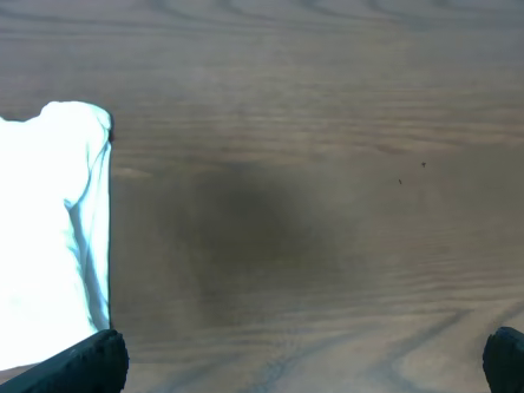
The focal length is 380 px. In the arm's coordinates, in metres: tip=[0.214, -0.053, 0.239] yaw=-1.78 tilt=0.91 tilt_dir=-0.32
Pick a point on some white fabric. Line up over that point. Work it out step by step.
White fabric: pixel (19, 210)
Going straight down, the gripper lands at: (263, 380)
Error right in the image ≈ -0.210 m
Error up in the image ≈ 0.125 m
Image right, in the arm's axes = (cos(yaw), sin(yaw)) = (cos(-1.78), sin(-1.78)) = (-0.208, -0.978)
Image up, in the arm's axes = (-sin(yaw), cos(yaw)) = (0.978, -0.208)
Move = error right * image right + error up * image up = -0.210 * (-0.208, -0.978) + 0.125 * (0.978, -0.208) = (0.166, 0.179) m
Target = tip + move = (0.214, -0.053) + (0.166, 0.179) = (0.380, 0.126) m
Distance to move = sqrt(0.166^2 + 0.179^2) = 0.244 m
Lined up to begin with (within 0.02 m)? 0.244 >= 0.02, so no
